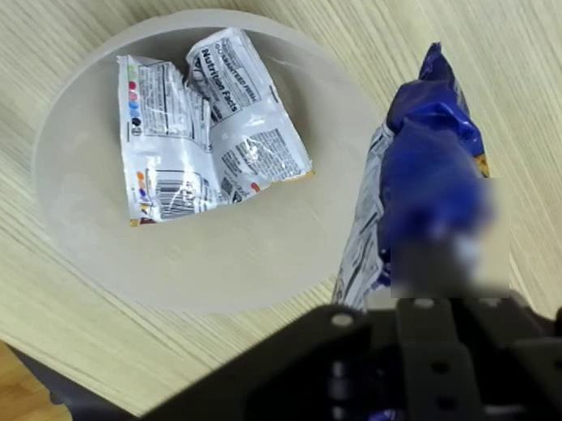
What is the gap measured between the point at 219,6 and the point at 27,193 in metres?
0.20

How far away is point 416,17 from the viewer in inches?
14.87

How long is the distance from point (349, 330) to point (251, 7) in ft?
0.95

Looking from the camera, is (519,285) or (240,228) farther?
(519,285)

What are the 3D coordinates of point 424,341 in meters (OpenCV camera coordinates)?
(0.026, 0.024, 0.107)

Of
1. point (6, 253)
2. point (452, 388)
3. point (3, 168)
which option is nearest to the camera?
point (452, 388)

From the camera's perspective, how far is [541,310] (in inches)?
22.87

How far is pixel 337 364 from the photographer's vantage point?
116 millimetres

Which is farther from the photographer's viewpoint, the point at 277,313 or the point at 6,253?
the point at 277,313

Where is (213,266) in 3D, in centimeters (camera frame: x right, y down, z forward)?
(-5.0, 4.2, 44.5)

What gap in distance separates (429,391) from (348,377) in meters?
0.03

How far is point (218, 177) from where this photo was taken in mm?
373

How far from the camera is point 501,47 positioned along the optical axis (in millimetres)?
397

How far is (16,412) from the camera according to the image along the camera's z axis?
5.689 ft

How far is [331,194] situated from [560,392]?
1.114 feet

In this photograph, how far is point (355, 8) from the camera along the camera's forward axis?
14.57 inches

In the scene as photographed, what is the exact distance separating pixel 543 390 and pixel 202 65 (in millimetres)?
276

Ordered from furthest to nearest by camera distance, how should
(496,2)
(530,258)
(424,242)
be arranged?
(530,258), (496,2), (424,242)

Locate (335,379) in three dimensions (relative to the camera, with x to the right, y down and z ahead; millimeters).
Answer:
(11, 35, 120)

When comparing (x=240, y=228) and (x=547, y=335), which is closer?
(x=547, y=335)

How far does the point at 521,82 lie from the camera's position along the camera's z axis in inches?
16.34

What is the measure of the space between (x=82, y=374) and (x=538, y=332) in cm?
52.1

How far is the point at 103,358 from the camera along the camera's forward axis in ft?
1.81
